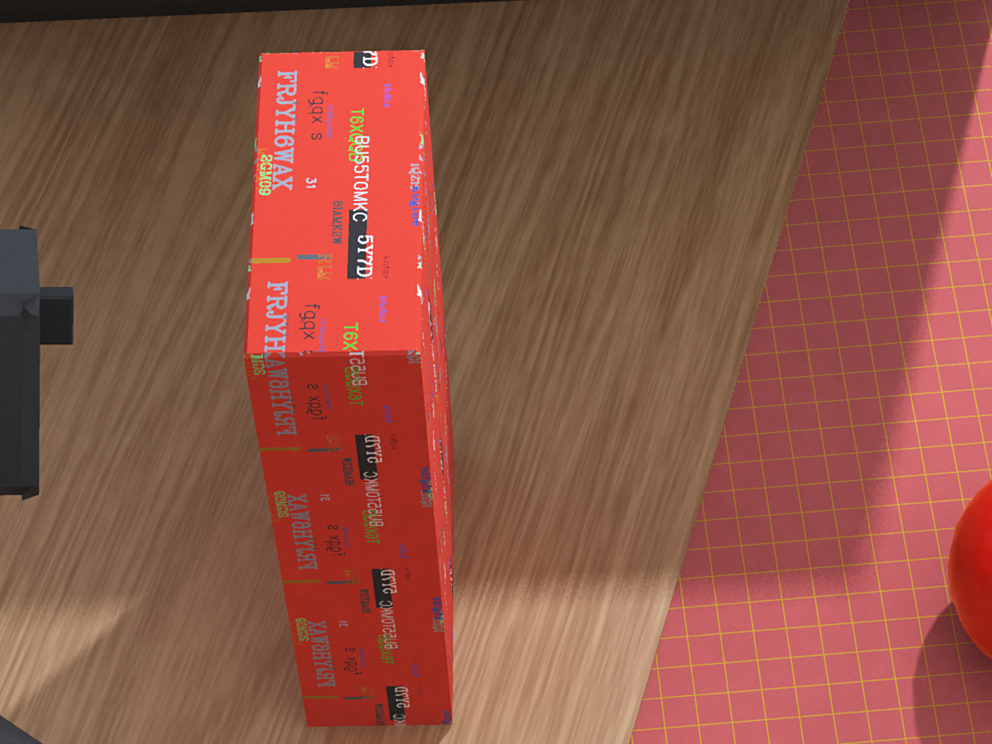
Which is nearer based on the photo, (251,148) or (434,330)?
(434,330)

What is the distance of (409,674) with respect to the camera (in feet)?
2.565

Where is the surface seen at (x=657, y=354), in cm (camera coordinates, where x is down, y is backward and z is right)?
(-0.5, -87.0, 4.6)

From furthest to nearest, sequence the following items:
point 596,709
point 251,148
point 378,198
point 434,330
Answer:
point 251,148
point 596,709
point 434,330
point 378,198

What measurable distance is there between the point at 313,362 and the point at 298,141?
5.9cm

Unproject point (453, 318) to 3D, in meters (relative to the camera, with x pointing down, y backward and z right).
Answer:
(-0.015, -0.879, -0.012)

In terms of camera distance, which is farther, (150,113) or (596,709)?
(150,113)

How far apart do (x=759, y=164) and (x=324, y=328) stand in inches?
10.78

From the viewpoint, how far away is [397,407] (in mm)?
678

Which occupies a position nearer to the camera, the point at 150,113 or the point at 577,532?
the point at 577,532

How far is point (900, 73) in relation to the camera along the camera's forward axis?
3.042ft

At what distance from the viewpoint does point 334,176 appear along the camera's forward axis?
68.8cm

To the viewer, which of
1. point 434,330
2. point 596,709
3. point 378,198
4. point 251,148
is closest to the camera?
point 378,198

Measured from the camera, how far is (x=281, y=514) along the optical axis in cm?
71.6

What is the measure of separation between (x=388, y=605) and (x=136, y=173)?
0.703 feet

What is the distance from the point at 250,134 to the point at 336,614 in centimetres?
21.3

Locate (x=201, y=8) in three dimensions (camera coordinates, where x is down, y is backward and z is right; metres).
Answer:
(-0.112, -0.941, -0.091)

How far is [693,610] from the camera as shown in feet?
2.706

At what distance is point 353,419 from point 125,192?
0.248m

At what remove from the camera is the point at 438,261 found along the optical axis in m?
0.768

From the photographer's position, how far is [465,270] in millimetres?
888

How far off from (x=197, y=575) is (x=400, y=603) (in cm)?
10.1

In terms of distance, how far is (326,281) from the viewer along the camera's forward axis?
0.671 m
